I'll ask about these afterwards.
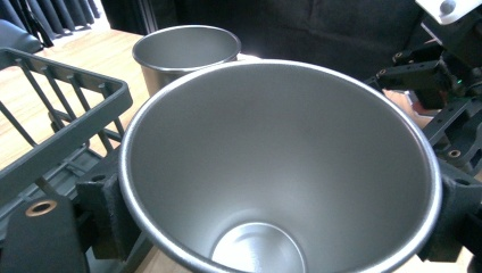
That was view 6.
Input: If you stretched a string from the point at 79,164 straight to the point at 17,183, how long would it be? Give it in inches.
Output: Just about 3.7in.
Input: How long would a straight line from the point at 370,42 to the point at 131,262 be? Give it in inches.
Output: Approximately 41.8in.
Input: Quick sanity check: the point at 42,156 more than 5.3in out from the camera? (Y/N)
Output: N
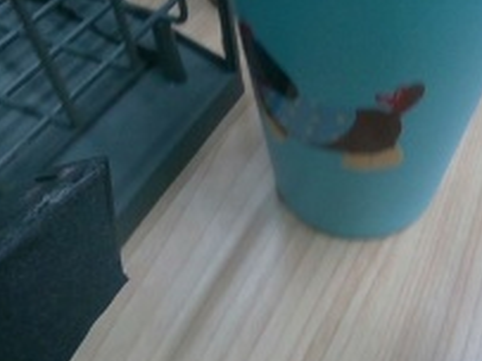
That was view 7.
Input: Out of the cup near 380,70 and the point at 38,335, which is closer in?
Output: The point at 38,335.
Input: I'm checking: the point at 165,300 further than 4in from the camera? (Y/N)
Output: Y
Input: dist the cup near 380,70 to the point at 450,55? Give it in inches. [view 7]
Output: Approximately 0.6in.
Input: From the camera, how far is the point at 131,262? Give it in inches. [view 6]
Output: That's 5.7in.
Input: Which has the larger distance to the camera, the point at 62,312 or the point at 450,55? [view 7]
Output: That would be the point at 450,55.
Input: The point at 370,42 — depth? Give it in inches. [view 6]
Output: That's 36.9in.
